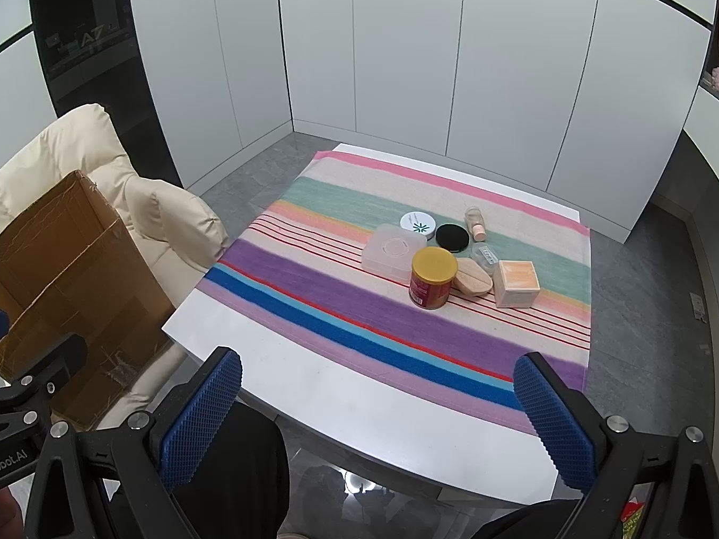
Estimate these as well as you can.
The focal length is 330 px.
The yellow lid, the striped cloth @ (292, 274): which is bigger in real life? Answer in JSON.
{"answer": "striped cloth"}
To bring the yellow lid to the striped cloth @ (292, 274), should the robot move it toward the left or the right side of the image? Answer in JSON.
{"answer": "left"}
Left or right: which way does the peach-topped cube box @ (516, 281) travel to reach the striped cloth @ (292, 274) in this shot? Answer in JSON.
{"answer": "left"}
